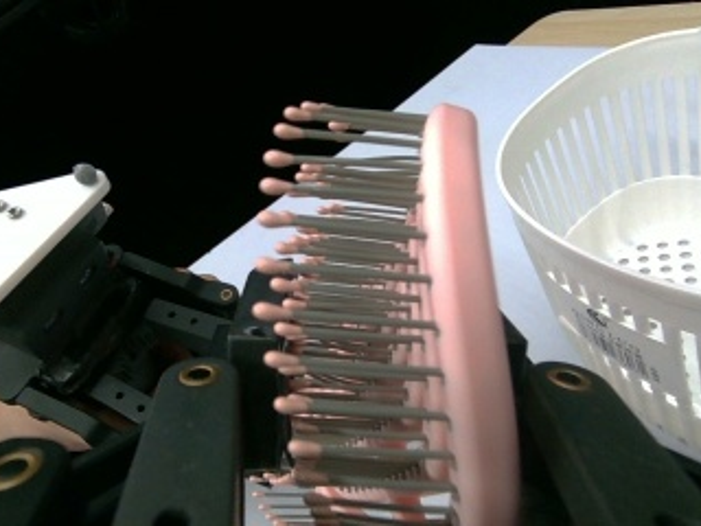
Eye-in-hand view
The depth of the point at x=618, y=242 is 26 centimeters.
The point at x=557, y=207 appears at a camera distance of 24 centimeters.
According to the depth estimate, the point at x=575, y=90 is 22 centimeters from the camera.
